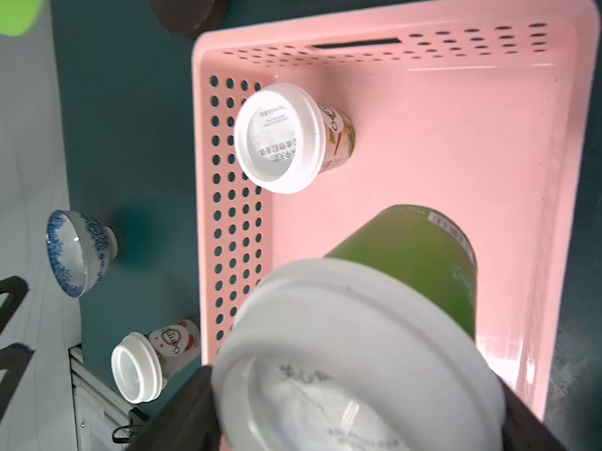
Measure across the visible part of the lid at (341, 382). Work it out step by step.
True span ≈ 6.6 cm
Opposite edges: (213, 382), (499, 382)
Apparent span = 499 - 213 = 286 px
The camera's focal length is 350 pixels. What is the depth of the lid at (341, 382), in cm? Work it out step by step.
Distance = focal length · true span / apparent span = 350 · 6.6 / 286 = 8.1 cm
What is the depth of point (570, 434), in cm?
23.7
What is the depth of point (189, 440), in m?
0.076
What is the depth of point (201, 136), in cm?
27.2
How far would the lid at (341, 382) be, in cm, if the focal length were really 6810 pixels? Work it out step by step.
Distance = focal length · true span / apparent span = 6810 · 6.6 / 286 = 157.2 cm
